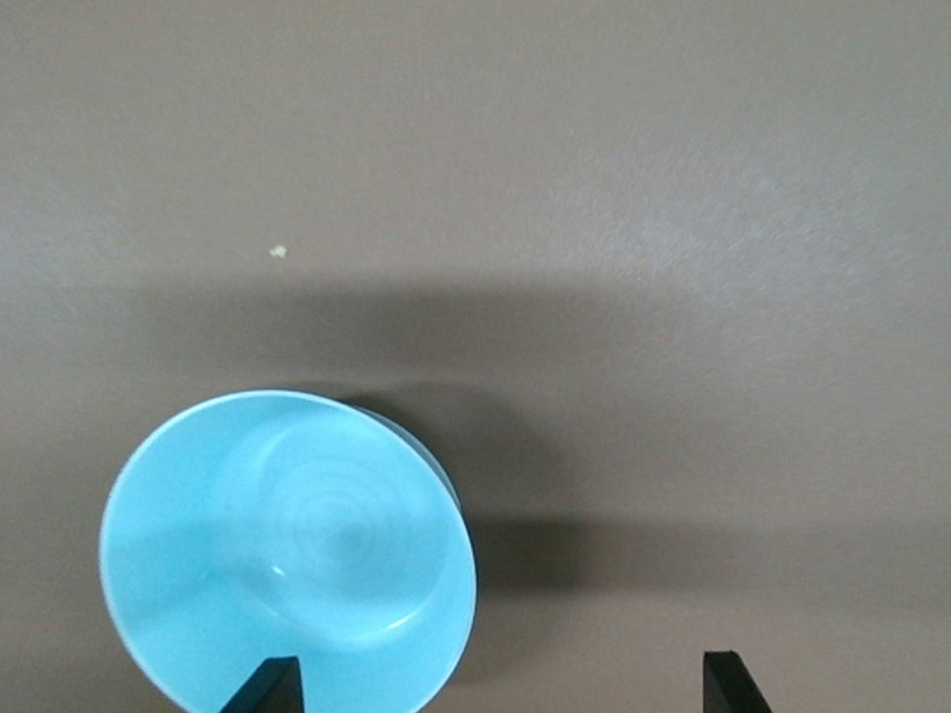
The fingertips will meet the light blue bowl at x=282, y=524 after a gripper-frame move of 9.1 cm left, 0.9 cm up and 10.0 cm forward.
